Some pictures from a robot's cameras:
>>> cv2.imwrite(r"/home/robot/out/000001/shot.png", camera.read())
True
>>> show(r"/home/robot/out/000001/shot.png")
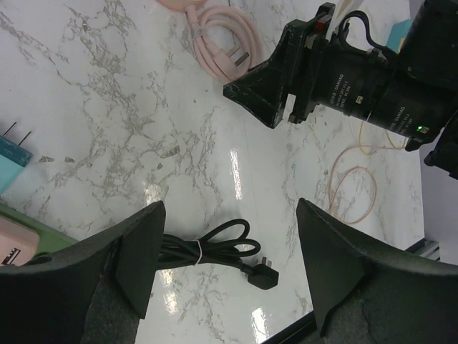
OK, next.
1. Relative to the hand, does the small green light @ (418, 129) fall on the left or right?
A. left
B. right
B
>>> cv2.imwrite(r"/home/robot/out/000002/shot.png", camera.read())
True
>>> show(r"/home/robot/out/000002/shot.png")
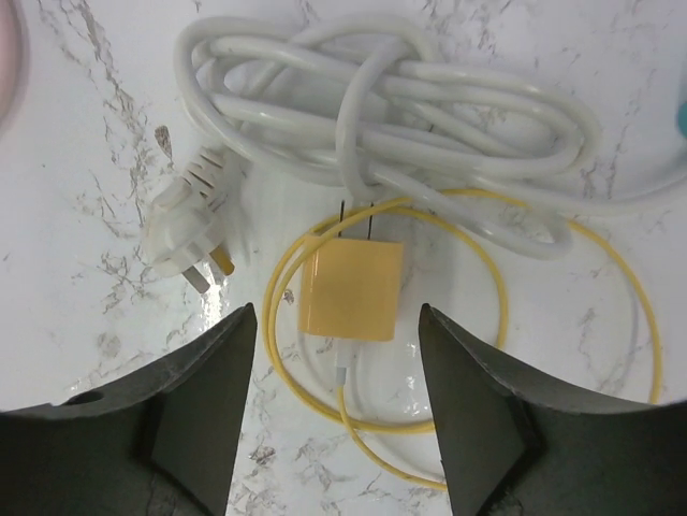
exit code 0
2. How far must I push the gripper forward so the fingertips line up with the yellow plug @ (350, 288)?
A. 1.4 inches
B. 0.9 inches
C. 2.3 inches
B
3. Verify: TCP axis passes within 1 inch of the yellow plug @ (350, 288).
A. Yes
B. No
A
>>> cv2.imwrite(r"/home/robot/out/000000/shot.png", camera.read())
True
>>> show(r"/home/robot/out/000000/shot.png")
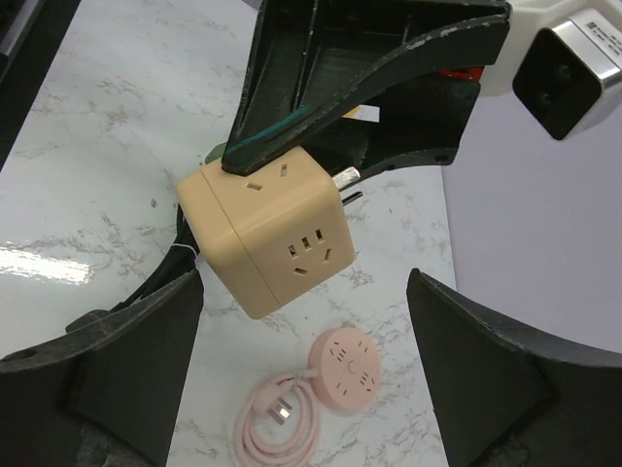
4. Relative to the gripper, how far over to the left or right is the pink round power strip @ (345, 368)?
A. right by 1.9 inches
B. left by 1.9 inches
A
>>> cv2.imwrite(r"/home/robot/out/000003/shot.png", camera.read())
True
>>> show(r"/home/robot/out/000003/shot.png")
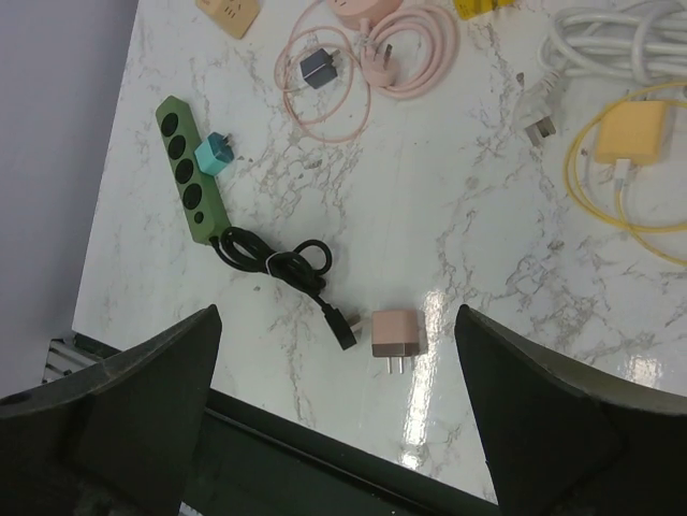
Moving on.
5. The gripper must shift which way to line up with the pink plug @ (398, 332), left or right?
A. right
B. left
A
